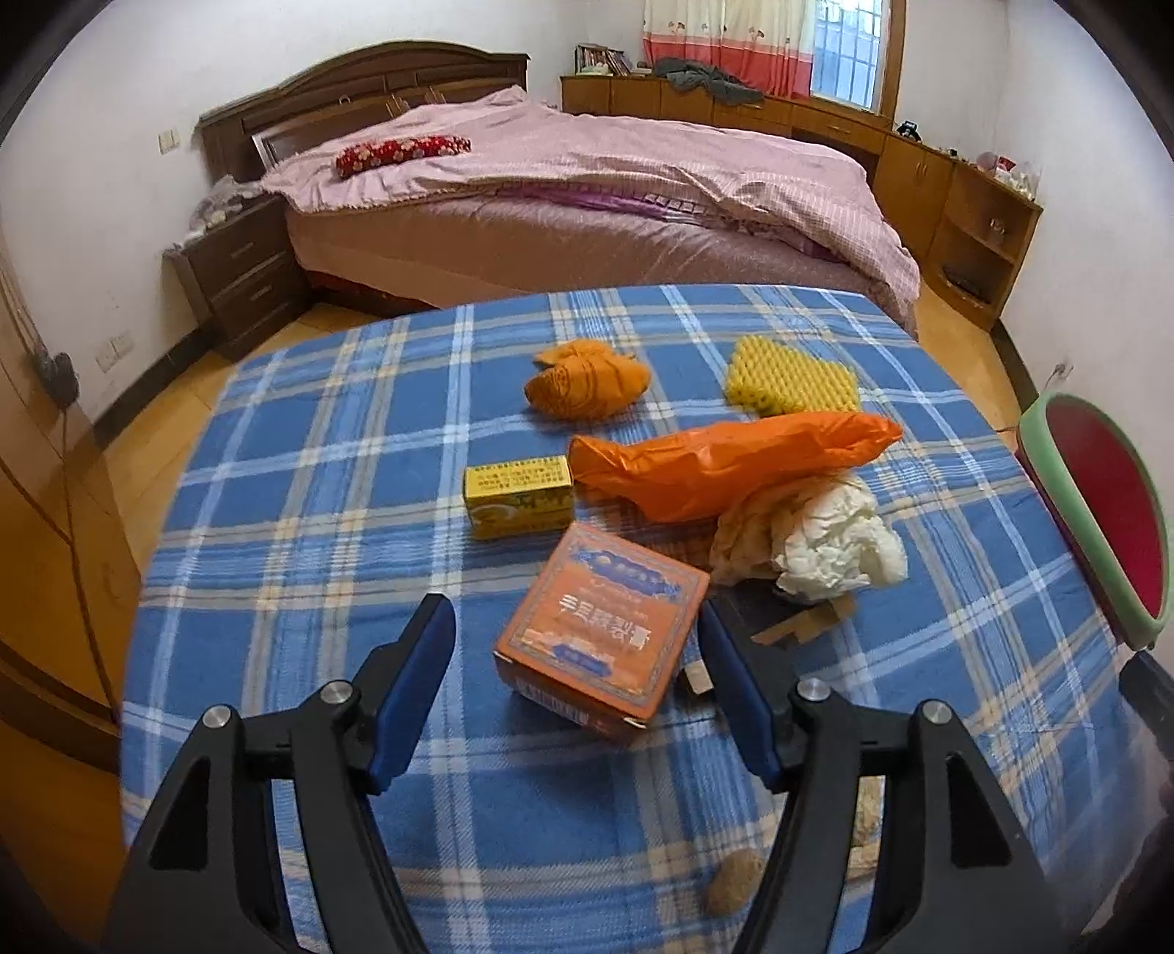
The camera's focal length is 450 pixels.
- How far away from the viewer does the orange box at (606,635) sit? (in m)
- 0.110 m
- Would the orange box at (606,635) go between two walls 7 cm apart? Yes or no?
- Yes
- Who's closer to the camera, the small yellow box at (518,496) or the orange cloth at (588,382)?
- The small yellow box
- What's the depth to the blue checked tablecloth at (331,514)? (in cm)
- 18.9 cm
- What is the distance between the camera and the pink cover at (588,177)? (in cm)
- 75.7 cm
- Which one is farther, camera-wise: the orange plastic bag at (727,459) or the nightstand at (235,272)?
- The nightstand
